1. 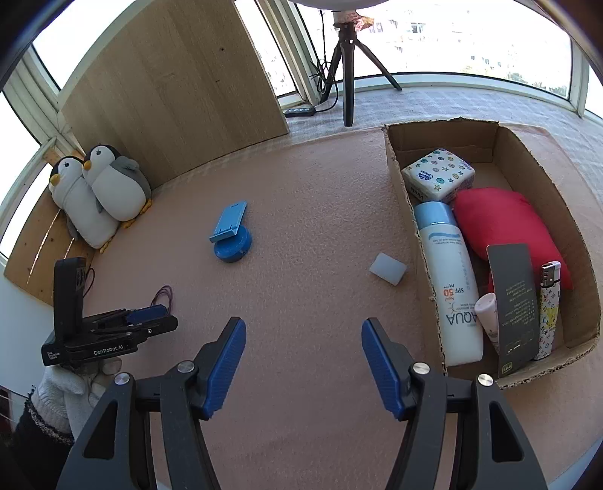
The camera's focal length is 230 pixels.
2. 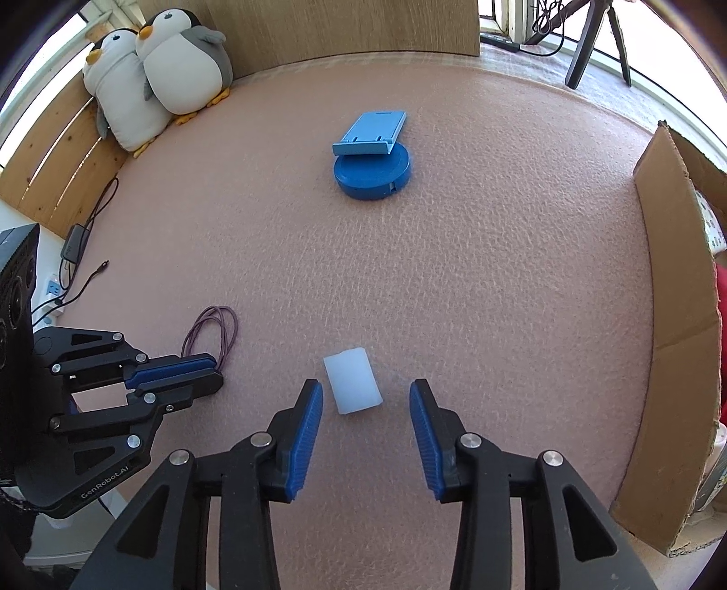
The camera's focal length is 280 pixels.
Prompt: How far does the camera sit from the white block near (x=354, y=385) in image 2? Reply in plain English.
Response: Maybe 12.9 cm.

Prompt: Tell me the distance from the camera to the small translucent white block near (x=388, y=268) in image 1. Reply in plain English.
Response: I'd estimate 19.9 cm.

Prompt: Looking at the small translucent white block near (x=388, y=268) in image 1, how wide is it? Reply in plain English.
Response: The small translucent white block near (x=388, y=268) in image 1: about 2.2 cm.

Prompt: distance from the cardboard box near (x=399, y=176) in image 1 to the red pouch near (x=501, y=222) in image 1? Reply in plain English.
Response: roughly 9.7 cm

